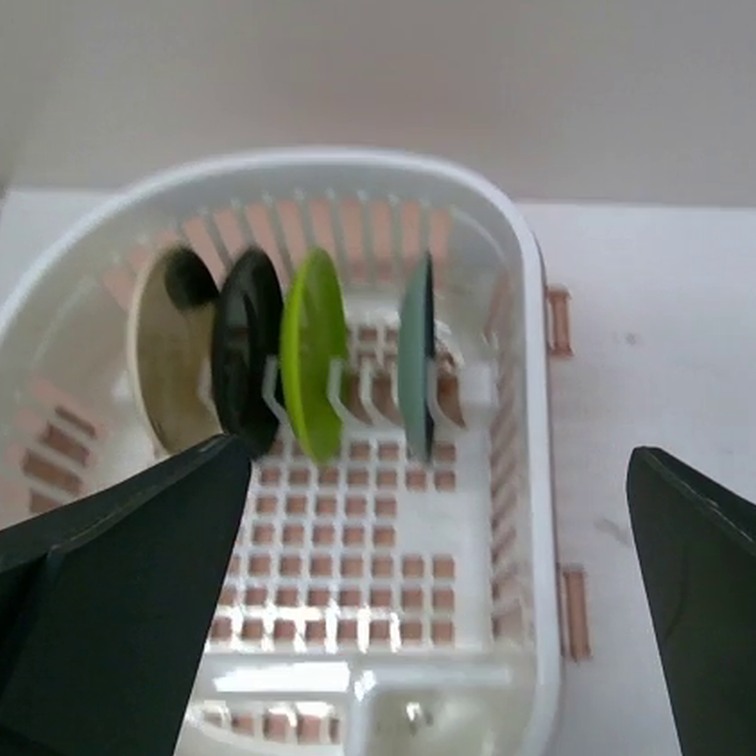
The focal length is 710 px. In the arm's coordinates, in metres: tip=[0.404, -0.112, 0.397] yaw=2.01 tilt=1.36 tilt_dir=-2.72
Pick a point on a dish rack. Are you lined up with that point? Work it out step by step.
Dish rack: pixel (436, 678)
Going straight down, the gripper lands at: (423, 649)
Offset right in the image ≈ 0.007 m
Offset up in the image ≈ -0.024 m
Image right, in the arm's axes = (cos(yaw), sin(yaw)) = (cos(2.01), sin(2.01)) = (-0.425, 0.905)
Image up, in the arm's axes = (-sin(yaw), cos(yaw)) = (-0.905, -0.425)
Move = offset right · image right + offset up · image up = 0.007 · (-0.425, 0.905) + (-0.024) · (-0.905, -0.425) = (0.019, 0.017) m
Target = tip + move = (0.404, -0.112) + (0.019, 0.017) = (0.423, -0.095) m
Length of the move = √(0.019² + 0.017²) = 0.025 m
Lined up (within 0.02 m)? 0.025 ≥ 0.02, so no
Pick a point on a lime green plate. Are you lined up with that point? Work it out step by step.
Lime green plate: pixel (312, 343)
Going straight down, the gripper lands at: (423, 649)
Offset right in the image ≈ -0.077 m
Offset up in the image ≈ 0.172 m
Image right, in the arm's axes = (cos(yaw), sin(yaw)) = (cos(2.01), sin(2.01)) = (-0.425, 0.905)
Image up, in the arm's axes = (-sin(yaw), cos(yaw)) = (-0.905, -0.425)
Move = offset right · image right + offset up · image up = -0.077 · (-0.425, 0.905) + 0.172 · (-0.905, -0.425) = (-0.123, -0.143) m
Target = tip + move = (0.404, -0.112) + (-0.123, -0.143) = (0.281, -0.255) m
Length of the move = √((-0.123)² + (-0.143)²) = 0.189 m
Lined up (within 0.02 m)? 0.189 ≥ 0.02, so no
